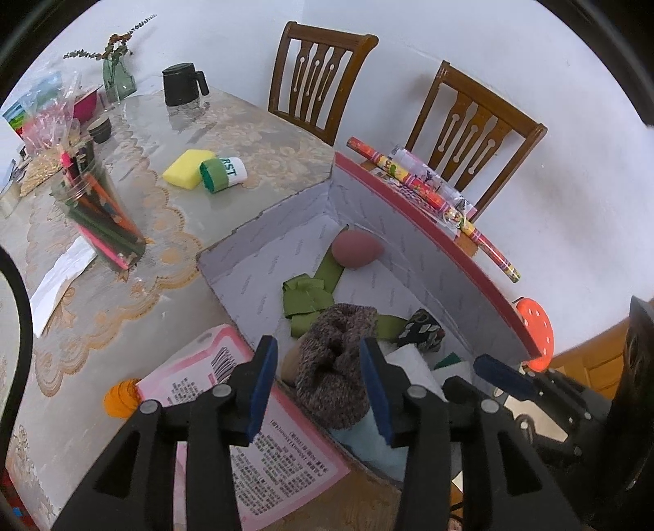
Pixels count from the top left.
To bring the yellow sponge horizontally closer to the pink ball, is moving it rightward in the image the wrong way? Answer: No.
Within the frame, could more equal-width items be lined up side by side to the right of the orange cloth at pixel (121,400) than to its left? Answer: Yes.
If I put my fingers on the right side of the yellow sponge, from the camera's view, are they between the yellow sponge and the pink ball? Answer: Yes.
